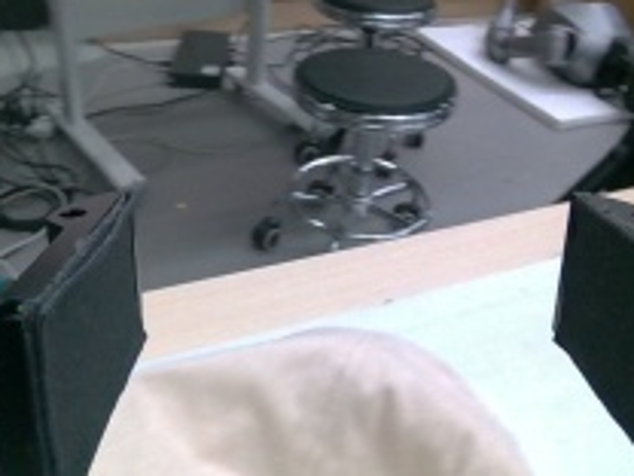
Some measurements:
the depth at the spot located at (312, 450)?
Approximately 0.274 meters
depth from camera for the spot at (141, 422)
Approximately 0.263 meters
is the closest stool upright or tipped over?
upright
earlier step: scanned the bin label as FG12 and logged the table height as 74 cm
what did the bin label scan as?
the bin label scanned as FG12.
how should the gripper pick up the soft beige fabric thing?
pinch a fold of it gently between the jaws and lift slowly so it doesn't slip.
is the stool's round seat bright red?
no, it's black
Give the depth of the spot at (367, 343) relative to the camera.
Approximately 0.300 meters
